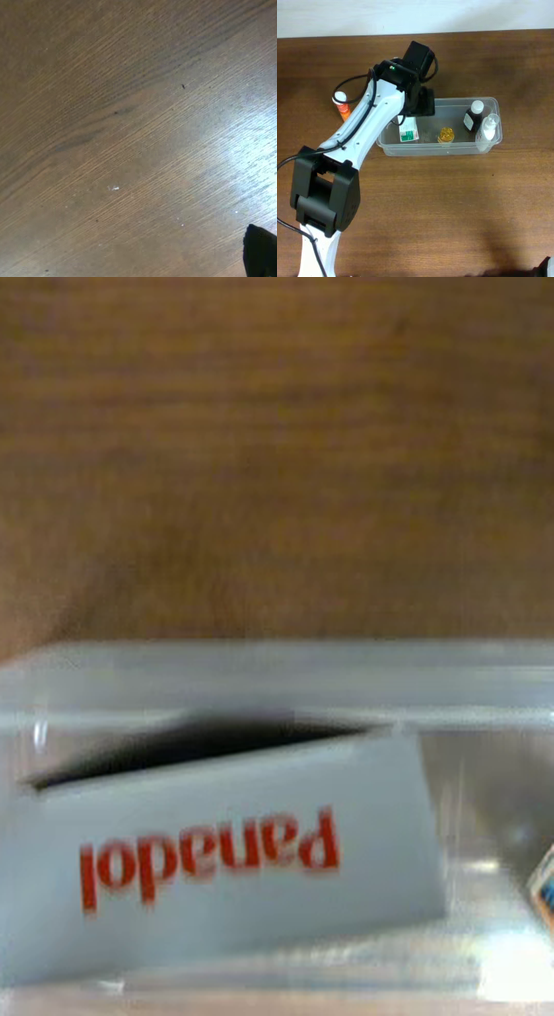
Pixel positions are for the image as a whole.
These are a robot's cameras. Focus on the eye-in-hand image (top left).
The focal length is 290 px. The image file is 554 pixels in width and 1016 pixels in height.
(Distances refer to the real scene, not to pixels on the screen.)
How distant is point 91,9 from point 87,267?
10.95 inches

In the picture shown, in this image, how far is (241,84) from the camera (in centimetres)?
30.1

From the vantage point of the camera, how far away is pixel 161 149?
308mm

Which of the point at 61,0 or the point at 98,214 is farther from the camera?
the point at 98,214

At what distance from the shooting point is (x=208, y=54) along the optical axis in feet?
0.947

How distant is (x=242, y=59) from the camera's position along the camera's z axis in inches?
11.61

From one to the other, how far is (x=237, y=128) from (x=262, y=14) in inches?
4.14

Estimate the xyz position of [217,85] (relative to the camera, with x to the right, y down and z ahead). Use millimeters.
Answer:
(73, -50, 298)

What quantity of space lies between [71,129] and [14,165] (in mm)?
72

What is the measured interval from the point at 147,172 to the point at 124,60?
0.380 feet

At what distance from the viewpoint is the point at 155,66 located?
28.4cm

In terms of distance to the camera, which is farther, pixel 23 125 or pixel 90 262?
pixel 90 262

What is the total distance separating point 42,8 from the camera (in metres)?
0.253

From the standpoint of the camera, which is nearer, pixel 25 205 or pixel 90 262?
pixel 25 205

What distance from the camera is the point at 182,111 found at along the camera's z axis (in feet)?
0.983

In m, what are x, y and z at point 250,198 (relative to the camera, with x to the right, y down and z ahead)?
(0.116, 0.064, 0.338)

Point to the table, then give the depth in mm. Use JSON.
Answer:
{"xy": [111, 113], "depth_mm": 289}

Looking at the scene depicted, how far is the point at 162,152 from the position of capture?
0.308 metres
